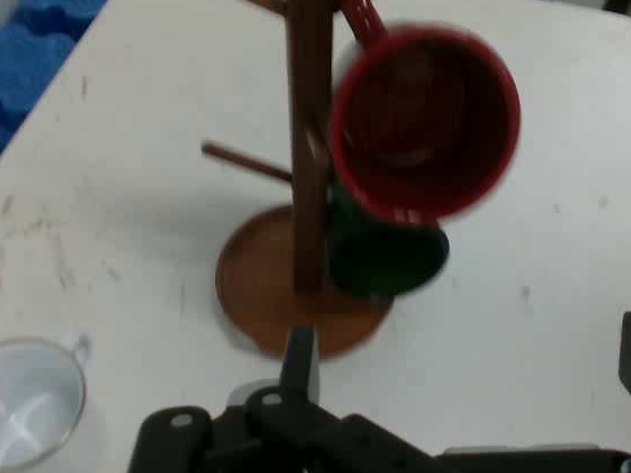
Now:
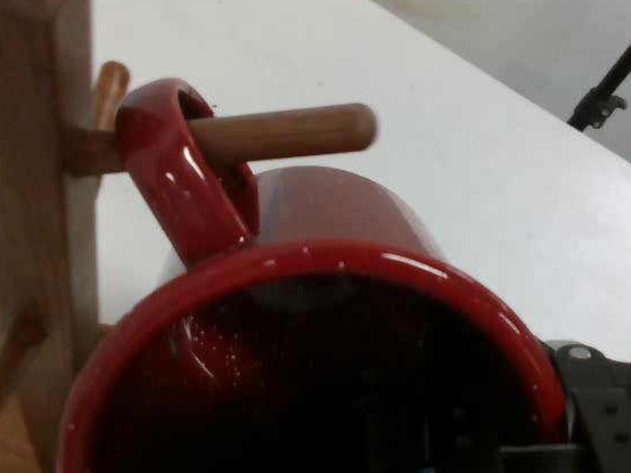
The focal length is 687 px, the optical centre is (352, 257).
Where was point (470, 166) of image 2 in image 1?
hidden
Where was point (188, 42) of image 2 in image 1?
[247, 40]
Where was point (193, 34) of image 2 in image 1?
[247, 34]
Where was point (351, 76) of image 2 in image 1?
hidden
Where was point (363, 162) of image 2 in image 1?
hidden
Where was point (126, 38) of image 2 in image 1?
[208, 50]
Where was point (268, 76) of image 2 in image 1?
hidden
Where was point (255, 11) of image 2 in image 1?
hidden
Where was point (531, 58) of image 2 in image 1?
out of view
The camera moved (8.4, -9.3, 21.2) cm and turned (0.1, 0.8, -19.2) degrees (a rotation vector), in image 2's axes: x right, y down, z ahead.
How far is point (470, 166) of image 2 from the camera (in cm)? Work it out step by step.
In image 1: hidden, so can't triangulate
Estimated depth: about 53.9 cm
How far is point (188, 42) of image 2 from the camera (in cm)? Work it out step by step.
In image 1: (247, 40)
Lens distortion: small
Without the rotation = (247, 40) rotated by (-0.1, -0.8, 19.2) degrees = (315, 17)
Shift in x = 315 - 188 = 127 px
Pixels from centre = 315 - 352 = -37 px
Depth = (focal length * move right - pixels from centre * move ahead) / shift = (687 * 8.4 - (-37) * 21.2) / 127 = (5770.8 - (-784.4)) / 127 = 6555.2 / 127 = 51.6 cm
